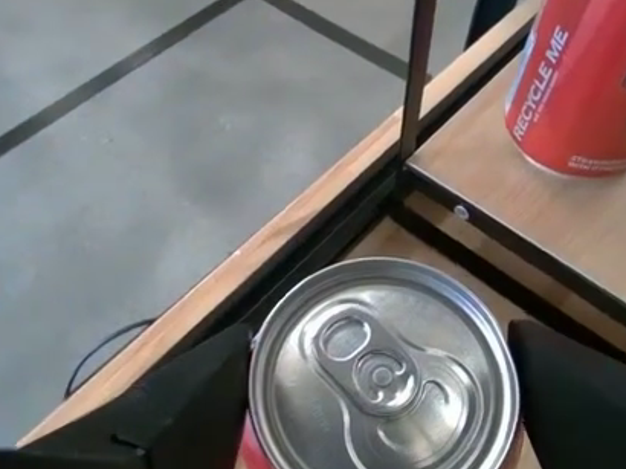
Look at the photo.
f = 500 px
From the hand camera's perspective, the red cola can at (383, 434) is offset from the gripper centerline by 7 millimetres down.
